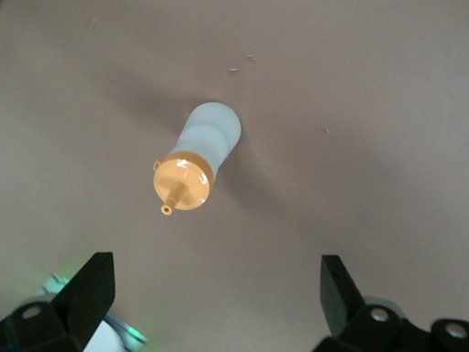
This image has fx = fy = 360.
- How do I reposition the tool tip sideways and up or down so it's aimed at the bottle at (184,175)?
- Left 0.042 metres; up 0.002 metres
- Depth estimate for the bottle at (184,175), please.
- 0.329 metres
